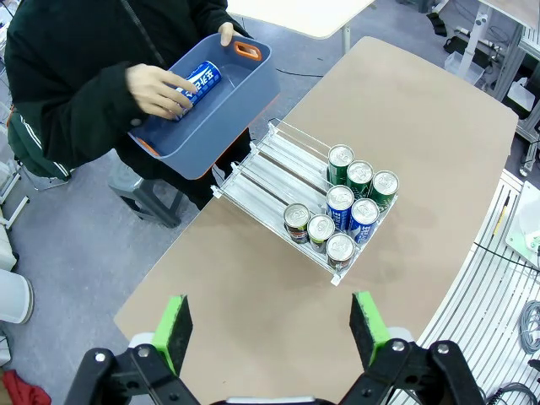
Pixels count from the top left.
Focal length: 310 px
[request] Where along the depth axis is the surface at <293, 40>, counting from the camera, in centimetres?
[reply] Around 226.1 cm
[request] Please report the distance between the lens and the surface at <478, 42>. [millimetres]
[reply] Around 1972 mm
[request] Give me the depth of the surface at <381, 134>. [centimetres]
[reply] Around 75.0 cm
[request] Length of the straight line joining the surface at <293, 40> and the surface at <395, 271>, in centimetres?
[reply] Around 223.5 cm
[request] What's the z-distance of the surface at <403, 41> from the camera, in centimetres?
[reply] Around 208.9 cm
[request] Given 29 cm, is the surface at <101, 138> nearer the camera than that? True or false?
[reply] False
